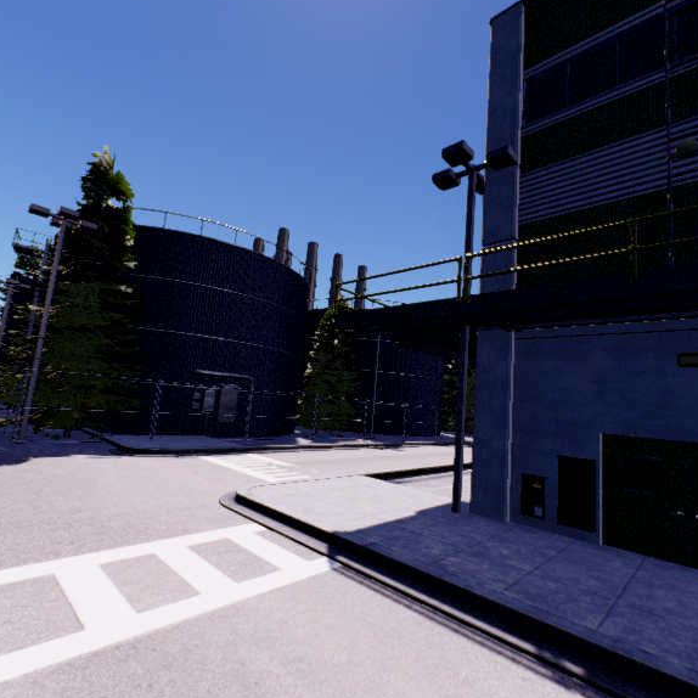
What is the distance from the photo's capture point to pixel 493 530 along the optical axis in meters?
8.75

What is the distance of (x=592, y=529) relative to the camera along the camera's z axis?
8331 millimetres

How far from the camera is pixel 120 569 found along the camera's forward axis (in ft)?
20.5

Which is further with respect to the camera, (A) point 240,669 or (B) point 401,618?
(B) point 401,618

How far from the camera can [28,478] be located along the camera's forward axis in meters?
11.5

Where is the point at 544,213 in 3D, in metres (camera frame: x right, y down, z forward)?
(5.25, -3.64, 10.25)

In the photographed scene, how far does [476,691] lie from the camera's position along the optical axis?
4.01 m

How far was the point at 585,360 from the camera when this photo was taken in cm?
899

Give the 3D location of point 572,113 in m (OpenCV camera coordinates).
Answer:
(5.95, -6.25, 10.15)

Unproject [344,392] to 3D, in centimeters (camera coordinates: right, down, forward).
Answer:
(-30, 391, 3533)

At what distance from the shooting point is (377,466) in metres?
18.6

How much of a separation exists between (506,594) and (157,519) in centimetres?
721

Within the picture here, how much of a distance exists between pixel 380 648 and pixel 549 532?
6.18 meters

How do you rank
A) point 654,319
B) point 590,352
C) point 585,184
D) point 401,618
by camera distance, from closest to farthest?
point 401,618
point 654,319
point 590,352
point 585,184

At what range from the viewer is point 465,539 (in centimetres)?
803

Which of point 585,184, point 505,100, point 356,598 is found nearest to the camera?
point 356,598

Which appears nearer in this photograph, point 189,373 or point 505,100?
point 505,100

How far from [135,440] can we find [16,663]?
16.4 m

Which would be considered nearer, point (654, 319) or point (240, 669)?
point (240, 669)

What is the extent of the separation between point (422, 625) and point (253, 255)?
2445 centimetres

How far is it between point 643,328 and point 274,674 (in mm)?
9229

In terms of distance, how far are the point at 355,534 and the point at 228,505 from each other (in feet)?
12.6

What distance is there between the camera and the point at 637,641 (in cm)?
464
